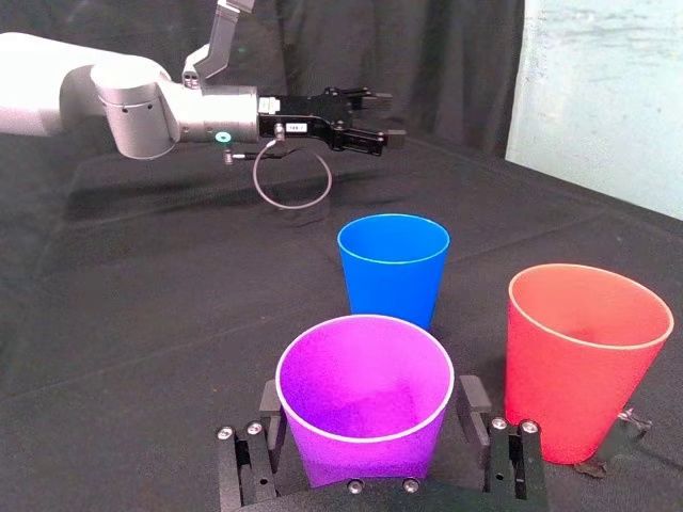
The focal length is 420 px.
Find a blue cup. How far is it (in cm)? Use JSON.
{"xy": [395, 253], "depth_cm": 28.1}
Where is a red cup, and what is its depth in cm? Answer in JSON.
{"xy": [589, 330], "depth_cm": 21.4}
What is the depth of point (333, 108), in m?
0.437
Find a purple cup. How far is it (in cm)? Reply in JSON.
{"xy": [364, 381], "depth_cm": 19.3}
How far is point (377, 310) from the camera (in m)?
0.238
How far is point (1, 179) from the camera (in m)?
0.790
